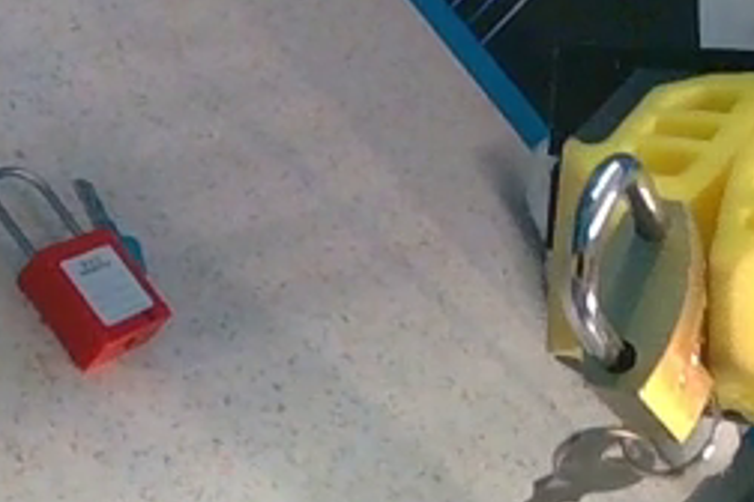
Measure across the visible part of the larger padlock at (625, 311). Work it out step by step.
True span ≈ 1.7 cm
Endpoints: (567, 315), (704, 307)
Apparent span = √((704 − 567)² + (315 − 307)²) = 137 px
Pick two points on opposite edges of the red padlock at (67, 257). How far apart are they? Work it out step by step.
True span ≈ 4.2 cm
Endpoints: (22, 290), (109, 228)
Apparent span = √((109 − 22)² + (290 − 228)²) = 107 px
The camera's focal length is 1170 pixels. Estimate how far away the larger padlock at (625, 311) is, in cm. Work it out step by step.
Depth = focal length × true span / apparent span = 1170 × 1.7 / 137 = 14.5 cm
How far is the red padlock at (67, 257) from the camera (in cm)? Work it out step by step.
Depth = focal length × true span / apparent span = 1170 × 4.2 / 107 = 45.9 cm
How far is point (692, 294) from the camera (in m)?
0.142
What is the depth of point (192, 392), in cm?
45.9
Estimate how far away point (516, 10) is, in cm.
84.7
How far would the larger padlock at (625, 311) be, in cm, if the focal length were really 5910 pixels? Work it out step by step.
Depth = focal length × true span / apparent span = 5910 × 1.7 / 137 = 73.3 cm
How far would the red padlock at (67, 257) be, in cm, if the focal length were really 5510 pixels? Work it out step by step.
Depth = focal length × true span / apparent span = 5510 × 4.2 / 107 = 216.3 cm
